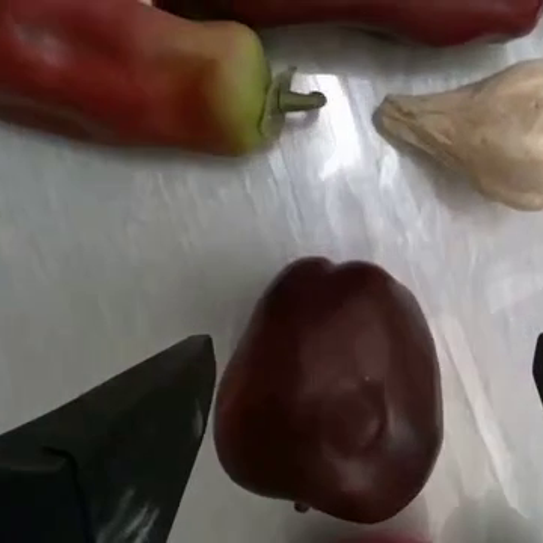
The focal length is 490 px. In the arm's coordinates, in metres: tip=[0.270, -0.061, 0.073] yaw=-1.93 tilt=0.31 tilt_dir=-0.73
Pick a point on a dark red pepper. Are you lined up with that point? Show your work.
Dark red pepper: at (329, 391)
Going straight down, the gripper lands at: (363, 347)
Offset right in the picture ≈ -0.009 m
Offset up in the picture ≈ -0.009 m
Picture right, in the arm's axes = (cos(yaw), sin(yaw)) = (cos(-1.93), sin(-1.93)) = (-0.352, -0.936)
Picture up, in the arm's axes = (-sin(yaw), cos(yaw)) = (0.936, -0.352)
Move = offset right × picture right + offset up × picture up = -0.009 × (-0.352, -0.936) + (-0.009) × (0.936, -0.352) = (-0.005, 0.012) m
Target = tip + move = (0.270, -0.061) + (-0.005, 0.012) = (0.265, -0.049) m
Distance to move = √((-0.005)² + 0.012²) = 0.013 m
Lined up (within 0.02 m)? 0.013 < 0.02, so yes
